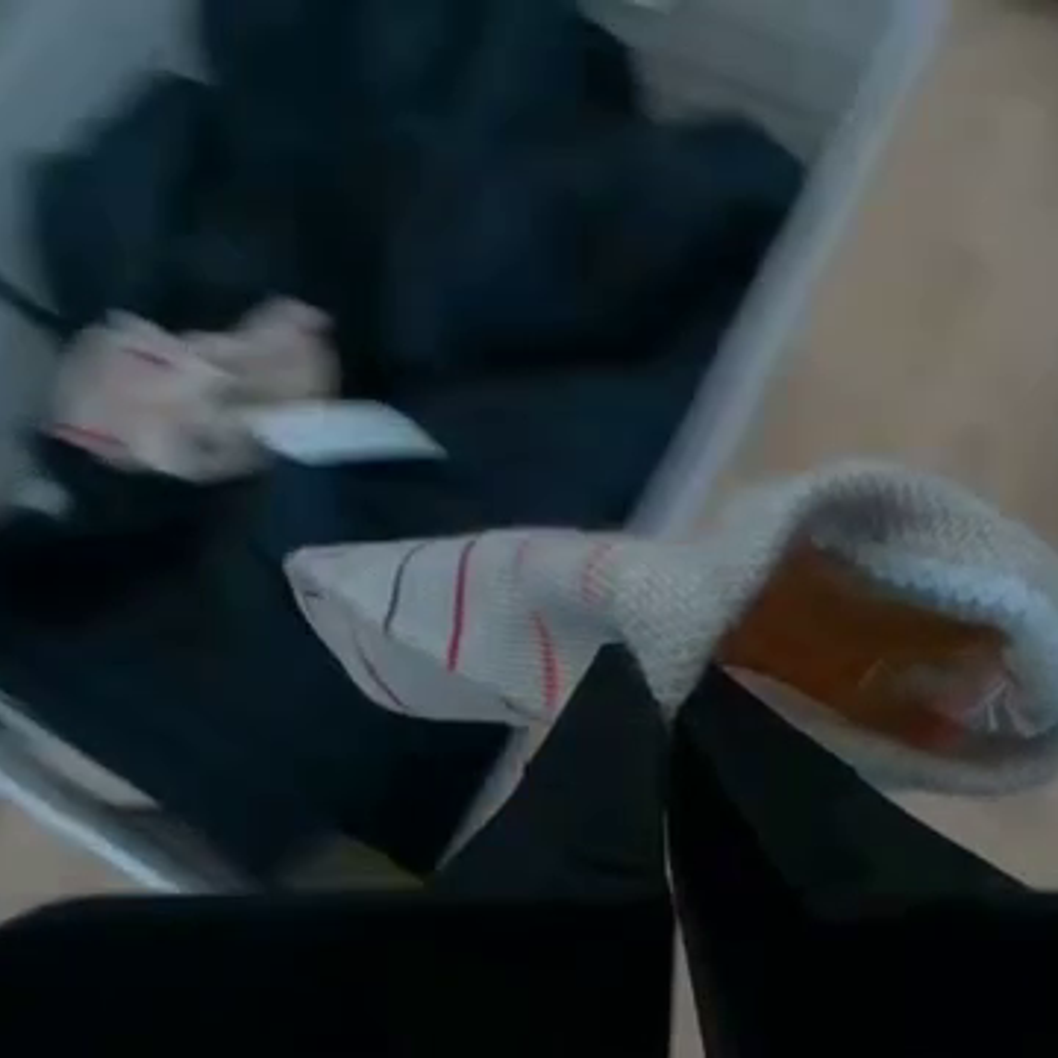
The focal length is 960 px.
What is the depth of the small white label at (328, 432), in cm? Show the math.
True size ≈ 5.0 cm
Edges: (255, 437), (419, 426)
Size in the image = √((419 − 255)² + (437 − 426)²) = 164 px
Depth = focal length × true size / size in the image = 960 × 5.0 / 164 = 29.3 cm
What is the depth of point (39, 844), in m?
0.470
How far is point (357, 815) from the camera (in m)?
0.263
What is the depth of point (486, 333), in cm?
28.2
